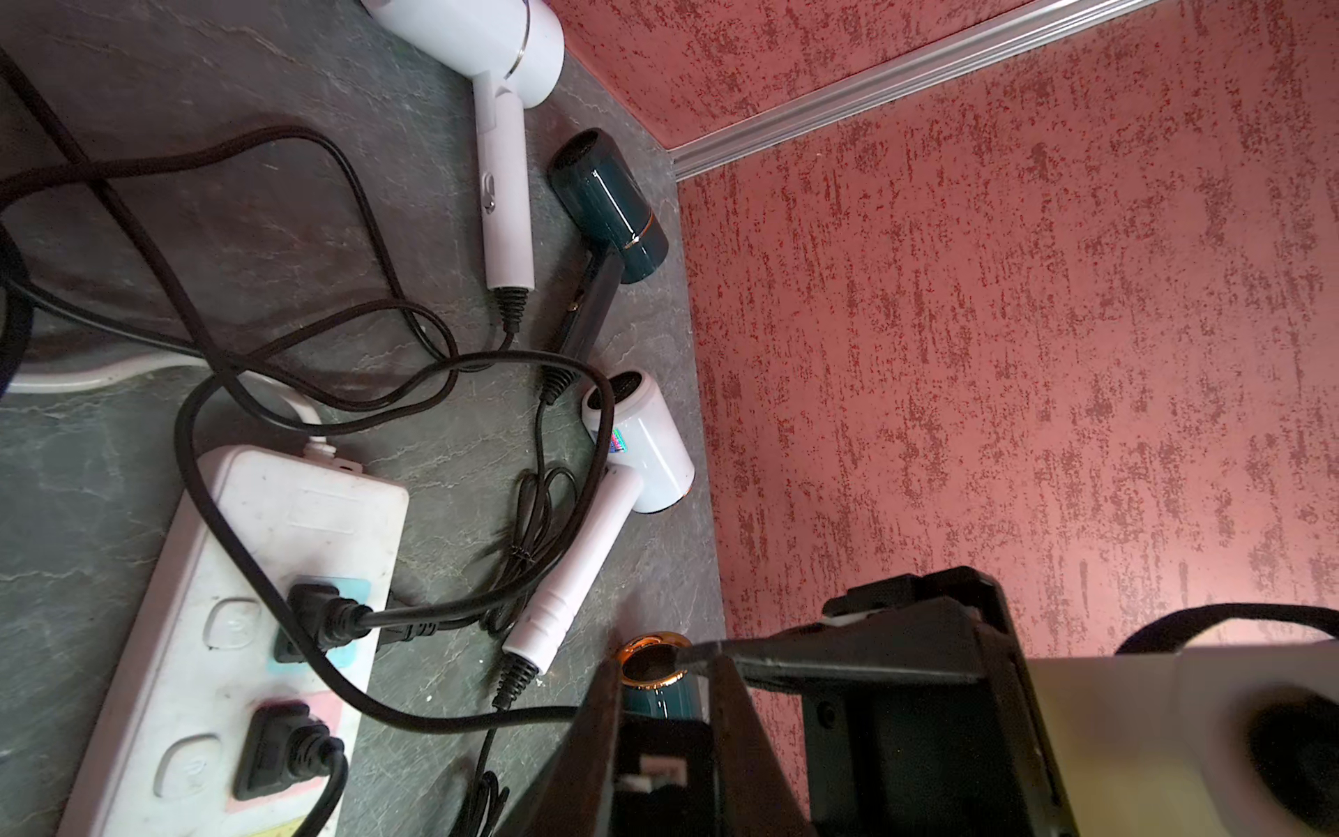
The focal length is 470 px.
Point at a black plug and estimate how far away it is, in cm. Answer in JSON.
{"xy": [290, 751], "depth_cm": 16.5}
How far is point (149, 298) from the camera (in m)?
0.183
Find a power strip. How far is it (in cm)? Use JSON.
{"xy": [318, 518], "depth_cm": 20.1}
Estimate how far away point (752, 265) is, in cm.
71.5
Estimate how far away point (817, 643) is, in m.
0.121
